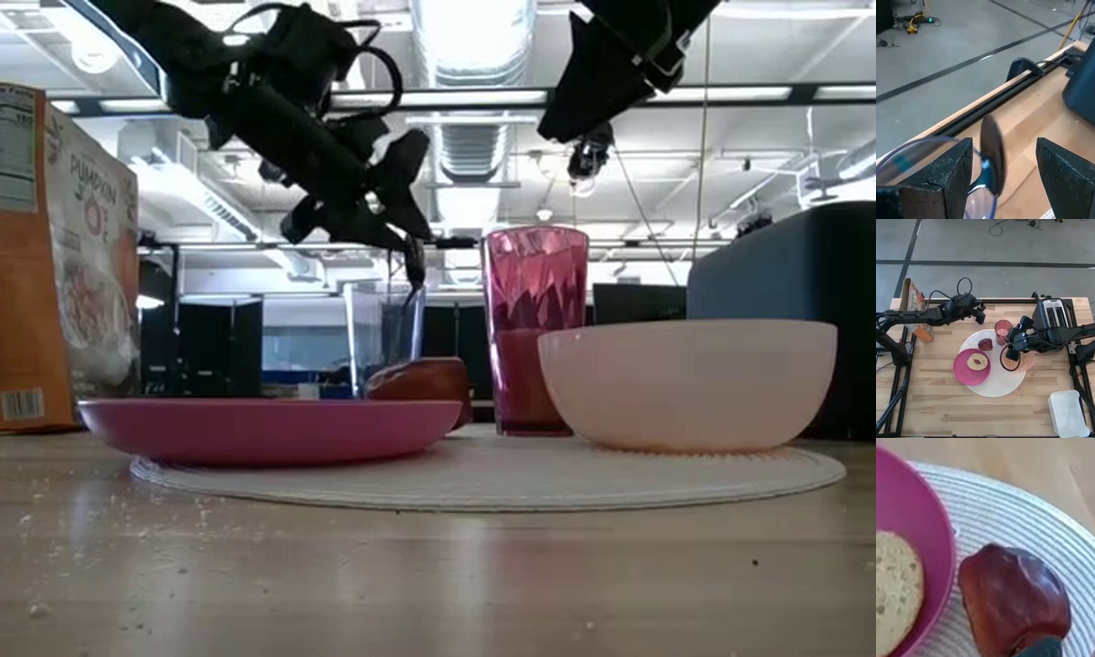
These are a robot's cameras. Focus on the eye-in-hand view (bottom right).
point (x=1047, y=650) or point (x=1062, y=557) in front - Point (x=1047, y=650).
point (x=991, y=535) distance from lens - 15 inches.
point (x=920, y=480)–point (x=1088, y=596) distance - 6 inches.
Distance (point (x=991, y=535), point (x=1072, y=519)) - 3 inches.
